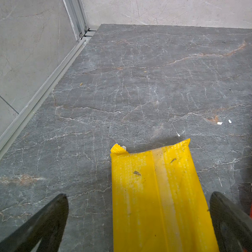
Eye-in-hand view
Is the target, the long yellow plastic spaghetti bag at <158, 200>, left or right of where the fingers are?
right

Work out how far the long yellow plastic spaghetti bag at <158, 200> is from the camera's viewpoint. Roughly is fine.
12 centimetres

